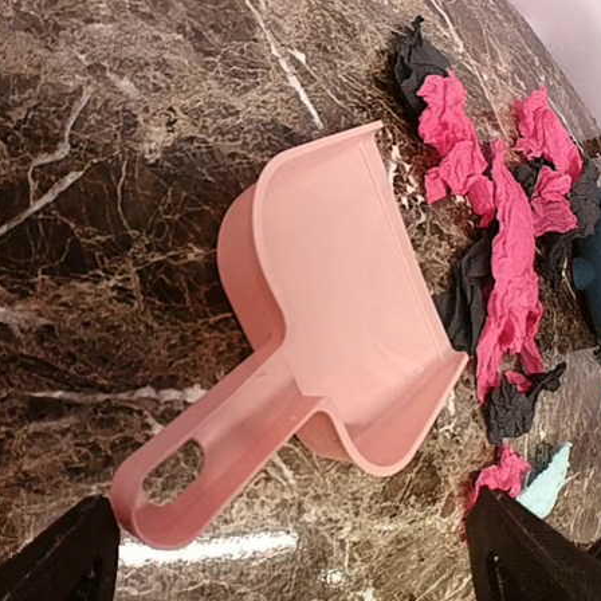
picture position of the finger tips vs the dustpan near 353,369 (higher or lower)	Lower.
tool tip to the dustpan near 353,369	12.1 cm.
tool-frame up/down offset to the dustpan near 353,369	Down by 3.6 cm.
